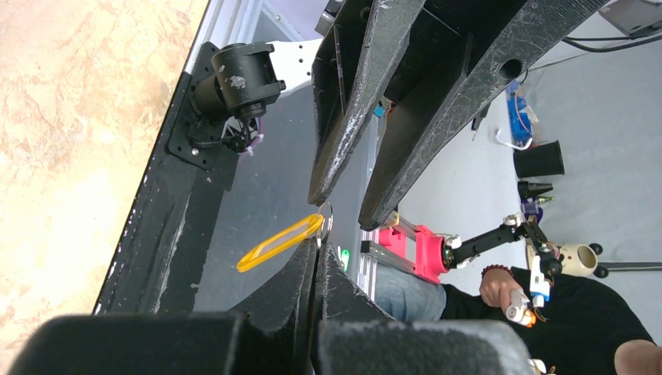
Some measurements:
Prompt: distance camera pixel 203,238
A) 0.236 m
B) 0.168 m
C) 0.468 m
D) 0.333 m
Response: C

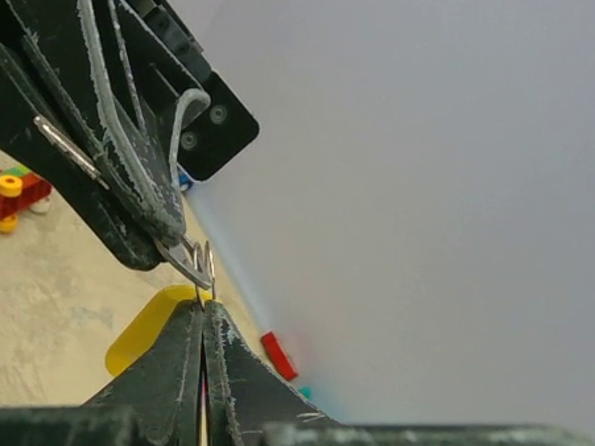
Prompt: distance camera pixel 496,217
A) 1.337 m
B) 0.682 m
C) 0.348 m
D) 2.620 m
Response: B

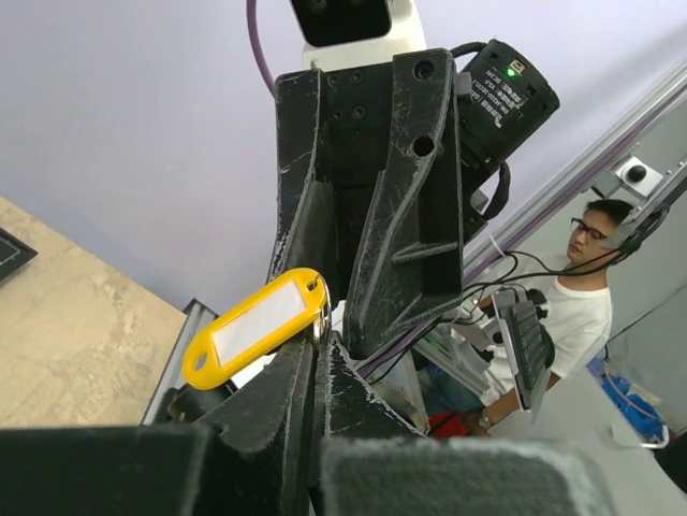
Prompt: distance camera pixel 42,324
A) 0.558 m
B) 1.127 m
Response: A

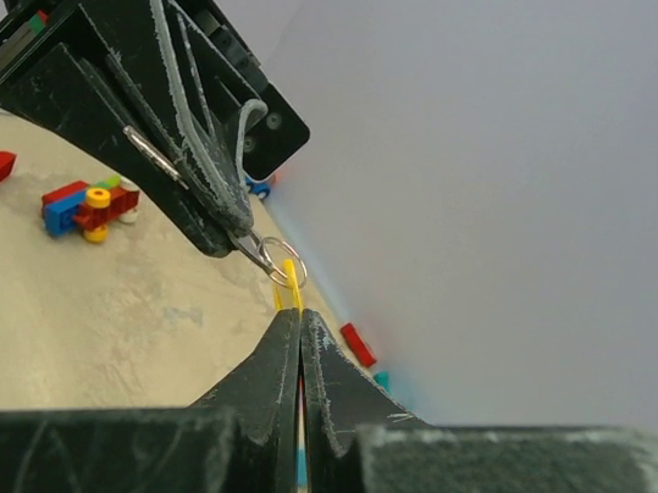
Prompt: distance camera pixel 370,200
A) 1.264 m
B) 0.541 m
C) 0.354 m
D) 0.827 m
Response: D

